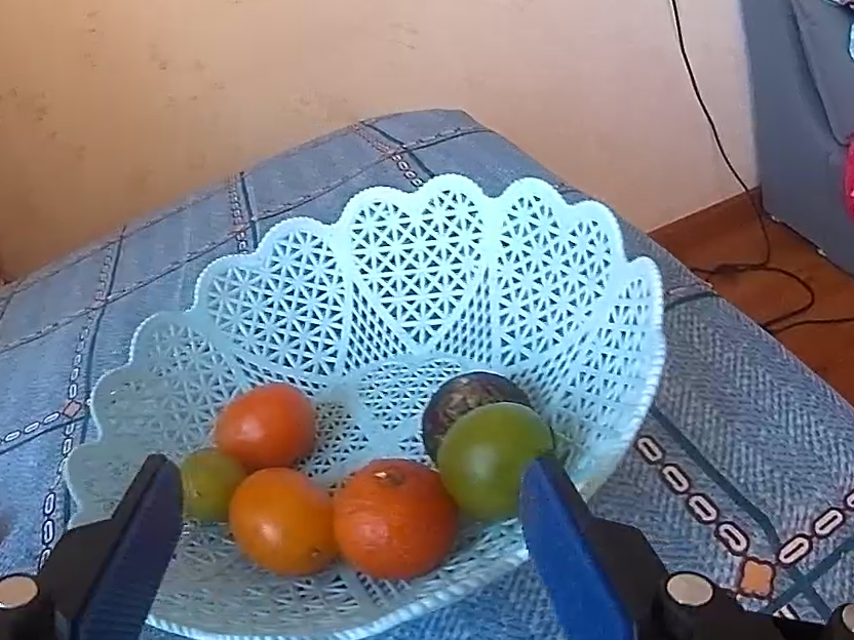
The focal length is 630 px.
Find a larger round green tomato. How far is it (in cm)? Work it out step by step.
Position in the image: (493, 442)
Endpoints: (461, 507), (521, 404)
Span in the image = sqrt((521 - 461)**2 + (507 - 404)**2) = 119 px
Actual span ~ 3.4 cm
Depth = focal length * actual span / span in the image = 630 * 3.4 / 119 = 18.0 cm
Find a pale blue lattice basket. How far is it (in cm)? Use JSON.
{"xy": [441, 280], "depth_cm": 28.0}
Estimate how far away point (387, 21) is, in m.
1.062
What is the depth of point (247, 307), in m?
0.296
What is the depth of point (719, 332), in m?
0.222
